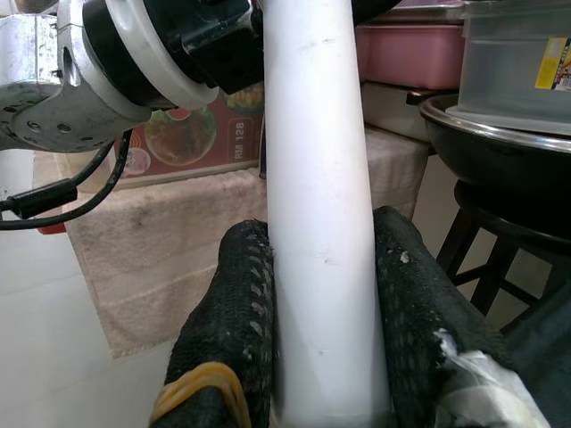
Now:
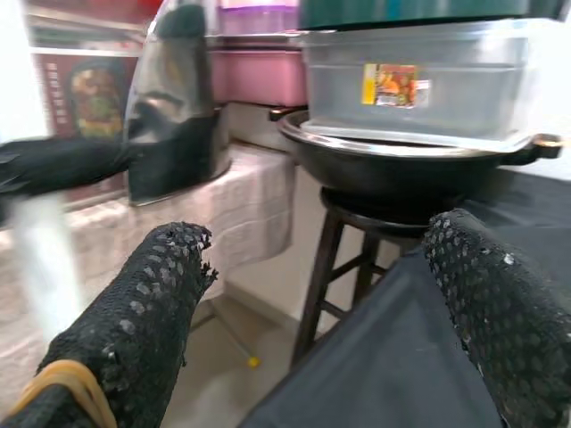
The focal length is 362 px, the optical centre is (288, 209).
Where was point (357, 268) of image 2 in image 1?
[481, 279]
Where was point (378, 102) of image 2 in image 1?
[558, 87]
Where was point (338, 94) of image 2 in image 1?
[501, 75]
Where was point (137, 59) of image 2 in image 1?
hidden
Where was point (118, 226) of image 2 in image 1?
[246, 195]
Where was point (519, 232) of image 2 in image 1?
out of view
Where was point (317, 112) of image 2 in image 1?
[468, 97]
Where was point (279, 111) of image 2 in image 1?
[420, 94]
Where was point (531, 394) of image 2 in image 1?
on the gripper
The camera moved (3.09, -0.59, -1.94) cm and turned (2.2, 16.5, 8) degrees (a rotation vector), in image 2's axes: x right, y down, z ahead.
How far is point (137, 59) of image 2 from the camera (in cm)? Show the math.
In image 1: hidden, so can't triangulate
Depth: about 47.8 cm
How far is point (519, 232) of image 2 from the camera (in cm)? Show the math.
In image 1: out of view, so can't triangulate
Depth: about 43.2 cm
